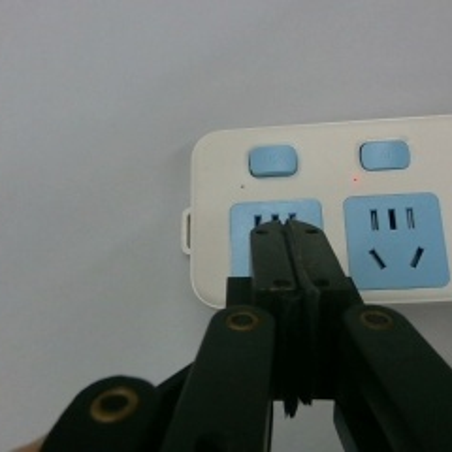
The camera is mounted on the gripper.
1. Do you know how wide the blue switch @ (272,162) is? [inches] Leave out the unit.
0.5
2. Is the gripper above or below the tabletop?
Above
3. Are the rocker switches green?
No, they're blue.
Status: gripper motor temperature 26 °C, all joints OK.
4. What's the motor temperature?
26 °C
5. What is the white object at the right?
It is a power strip with blue sockets and switches.
